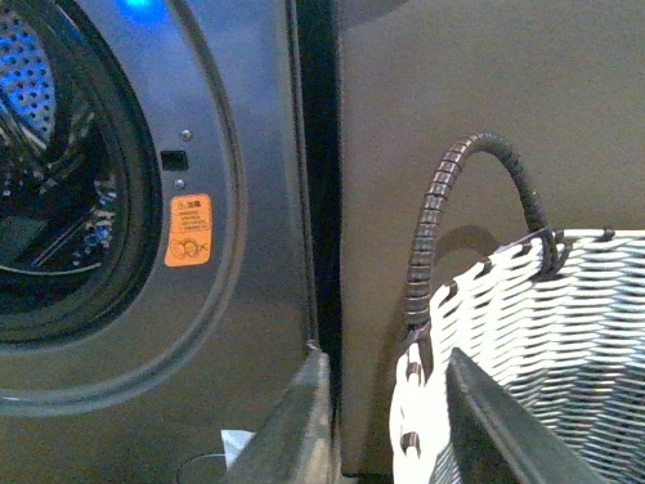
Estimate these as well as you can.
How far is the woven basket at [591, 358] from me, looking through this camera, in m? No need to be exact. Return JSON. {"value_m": 0.38}
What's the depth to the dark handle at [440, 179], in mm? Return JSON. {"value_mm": 244}
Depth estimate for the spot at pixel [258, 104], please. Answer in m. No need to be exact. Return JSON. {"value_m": 0.33}
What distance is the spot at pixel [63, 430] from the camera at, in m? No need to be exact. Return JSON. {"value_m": 0.52}
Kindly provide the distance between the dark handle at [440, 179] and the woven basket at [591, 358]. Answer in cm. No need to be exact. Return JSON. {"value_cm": 23}
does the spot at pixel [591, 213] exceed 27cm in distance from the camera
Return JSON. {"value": true}
